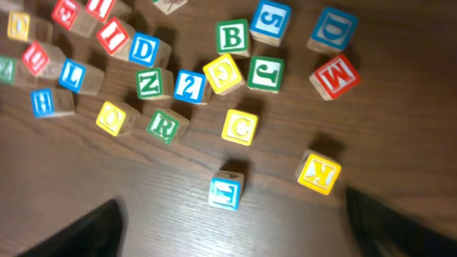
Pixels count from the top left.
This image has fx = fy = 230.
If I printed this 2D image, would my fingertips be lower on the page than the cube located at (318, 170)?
Yes.
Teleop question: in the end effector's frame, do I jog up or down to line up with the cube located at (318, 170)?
You'd move down.
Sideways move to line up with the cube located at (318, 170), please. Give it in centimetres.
My estimate is 8.3 cm to the right.
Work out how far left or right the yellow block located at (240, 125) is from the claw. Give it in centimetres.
Around 1.3 cm to the right.
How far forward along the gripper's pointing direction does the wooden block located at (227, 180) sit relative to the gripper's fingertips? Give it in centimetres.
11.6 cm along the approach axis.
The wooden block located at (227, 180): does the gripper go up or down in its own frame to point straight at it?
You'd move down.
